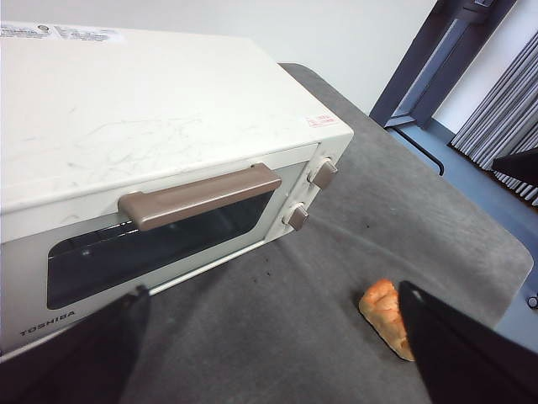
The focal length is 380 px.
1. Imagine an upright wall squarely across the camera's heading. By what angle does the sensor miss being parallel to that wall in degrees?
~38 deg.
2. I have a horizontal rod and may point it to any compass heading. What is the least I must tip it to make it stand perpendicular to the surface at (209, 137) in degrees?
~89 deg.
